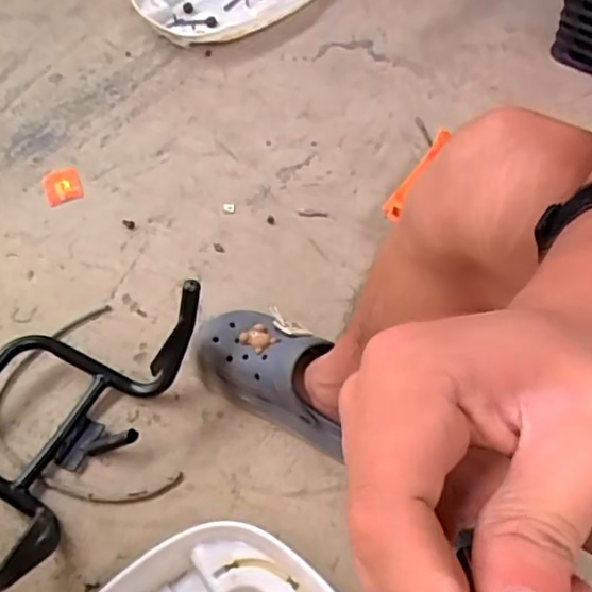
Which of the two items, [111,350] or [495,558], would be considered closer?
[495,558]

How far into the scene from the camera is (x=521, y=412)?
153 millimetres

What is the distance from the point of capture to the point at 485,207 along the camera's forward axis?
32.2 centimetres

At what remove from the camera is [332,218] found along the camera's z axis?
0.914 m

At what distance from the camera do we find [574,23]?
104.5cm

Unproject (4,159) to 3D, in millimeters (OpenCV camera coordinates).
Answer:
(-456, -213, 1006)

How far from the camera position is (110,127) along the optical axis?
1051 mm

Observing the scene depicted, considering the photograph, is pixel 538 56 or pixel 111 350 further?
pixel 538 56

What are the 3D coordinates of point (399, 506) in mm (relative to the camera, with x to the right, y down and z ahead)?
(21, 44, 129)

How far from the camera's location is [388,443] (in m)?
0.136

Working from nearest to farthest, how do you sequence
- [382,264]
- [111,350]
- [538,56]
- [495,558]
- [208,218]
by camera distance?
1. [495,558]
2. [382,264]
3. [111,350]
4. [208,218]
5. [538,56]

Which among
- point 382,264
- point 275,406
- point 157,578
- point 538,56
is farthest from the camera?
point 538,56

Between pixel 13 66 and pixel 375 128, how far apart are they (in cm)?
67.5

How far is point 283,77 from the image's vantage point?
1.126 m

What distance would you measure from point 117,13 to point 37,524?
3.349 feet

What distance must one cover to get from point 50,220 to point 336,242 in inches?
16.56

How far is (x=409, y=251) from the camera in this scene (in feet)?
1.373

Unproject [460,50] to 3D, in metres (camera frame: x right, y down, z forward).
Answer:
(0.303, -0.451, 1.158)

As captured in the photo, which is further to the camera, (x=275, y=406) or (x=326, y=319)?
(x=326, y=319)

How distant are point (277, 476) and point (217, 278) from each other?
29.1cm

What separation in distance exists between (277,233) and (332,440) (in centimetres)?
33.4

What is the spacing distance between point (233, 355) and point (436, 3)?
88.8cm

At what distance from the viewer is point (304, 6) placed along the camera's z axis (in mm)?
1211
